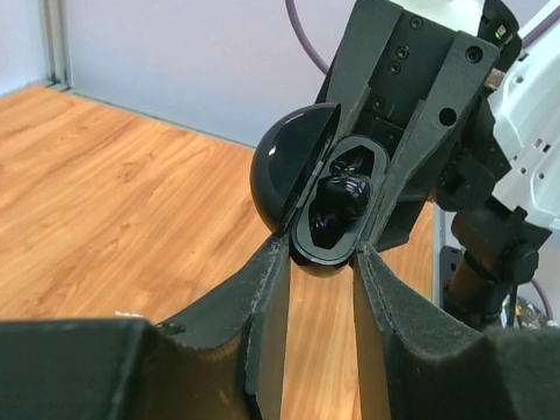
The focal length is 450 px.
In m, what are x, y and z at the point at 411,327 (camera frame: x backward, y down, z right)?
(-0.076, 0.020, 0.022)

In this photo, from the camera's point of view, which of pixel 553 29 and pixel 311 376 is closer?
pixel 553 29

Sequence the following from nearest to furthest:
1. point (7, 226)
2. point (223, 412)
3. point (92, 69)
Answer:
point (223, 412) → point (7, 226) → point (92, 69)

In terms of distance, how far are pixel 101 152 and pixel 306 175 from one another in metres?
0.604

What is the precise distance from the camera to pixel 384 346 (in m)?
0.069

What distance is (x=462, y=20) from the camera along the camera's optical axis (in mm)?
208

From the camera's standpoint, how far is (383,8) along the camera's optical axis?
19.9 cm

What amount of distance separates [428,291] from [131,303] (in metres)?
0.334

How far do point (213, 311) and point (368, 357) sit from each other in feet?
0.114

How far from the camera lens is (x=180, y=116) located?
877 millimetres

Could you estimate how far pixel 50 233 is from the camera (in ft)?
1.711

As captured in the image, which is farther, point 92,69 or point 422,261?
point 92,69

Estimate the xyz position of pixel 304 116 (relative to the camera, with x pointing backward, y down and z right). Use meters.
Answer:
(-0.136, -0.028, 0.007)

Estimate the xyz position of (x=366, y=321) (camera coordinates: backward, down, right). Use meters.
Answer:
(-0.099, 0.025, 0.019)

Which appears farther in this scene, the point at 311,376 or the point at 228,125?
the point at 228,125

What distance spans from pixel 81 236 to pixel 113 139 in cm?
23.0

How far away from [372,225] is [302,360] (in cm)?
31.4

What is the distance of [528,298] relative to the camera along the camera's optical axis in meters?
0.563

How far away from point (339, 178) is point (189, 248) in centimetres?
42.6

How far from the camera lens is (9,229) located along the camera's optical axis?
517 mm

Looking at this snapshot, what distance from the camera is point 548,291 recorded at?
0.578 meters

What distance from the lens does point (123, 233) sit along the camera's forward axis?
0.540 metres

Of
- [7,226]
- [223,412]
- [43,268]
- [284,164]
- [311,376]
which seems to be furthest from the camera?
[7,226]
